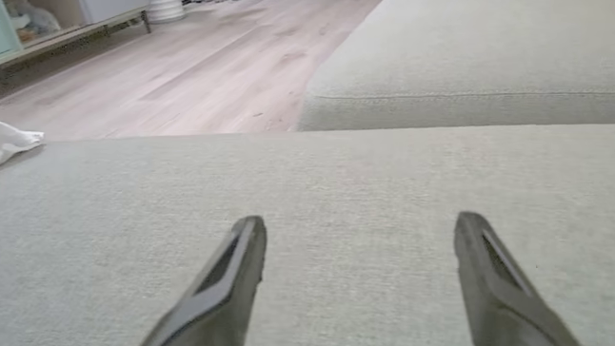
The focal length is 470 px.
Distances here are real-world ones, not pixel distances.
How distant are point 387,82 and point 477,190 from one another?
36.1 centimetres

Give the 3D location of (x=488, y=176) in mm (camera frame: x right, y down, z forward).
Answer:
(121, 2, 304)

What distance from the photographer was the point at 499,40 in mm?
639

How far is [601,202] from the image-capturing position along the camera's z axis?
257 millimetres

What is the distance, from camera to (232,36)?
105.64 inches

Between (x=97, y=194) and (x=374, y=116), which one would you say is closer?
(x=97, y=194)

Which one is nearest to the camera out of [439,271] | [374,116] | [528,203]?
[439,271]

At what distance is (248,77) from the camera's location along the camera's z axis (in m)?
1.94

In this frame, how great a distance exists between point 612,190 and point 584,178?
0.02 m

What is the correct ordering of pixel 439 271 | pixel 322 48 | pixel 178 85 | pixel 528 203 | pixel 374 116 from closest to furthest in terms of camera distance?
pixel 439 271
pixel 528 203
pixel 374 116
pixel 178 85
pixel 322 48

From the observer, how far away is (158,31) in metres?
3.08

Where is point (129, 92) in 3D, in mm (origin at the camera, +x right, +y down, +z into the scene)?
(-720, -326, 2008)

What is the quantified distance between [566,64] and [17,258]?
59.5 centimetres

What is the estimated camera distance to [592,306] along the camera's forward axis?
0.19 m

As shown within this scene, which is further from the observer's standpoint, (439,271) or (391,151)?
(391,151)

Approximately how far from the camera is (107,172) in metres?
0.41

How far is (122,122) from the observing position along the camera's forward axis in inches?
66.86

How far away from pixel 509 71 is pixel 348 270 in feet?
1.46

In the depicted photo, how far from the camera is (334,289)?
23.0 cm

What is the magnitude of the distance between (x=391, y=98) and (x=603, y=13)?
0.41 metres

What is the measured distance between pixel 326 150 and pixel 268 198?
8.5cm

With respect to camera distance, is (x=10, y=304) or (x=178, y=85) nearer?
(x=10, y=304)

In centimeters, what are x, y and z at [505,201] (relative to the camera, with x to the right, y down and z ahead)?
(11.9, 1.7, 27.2)
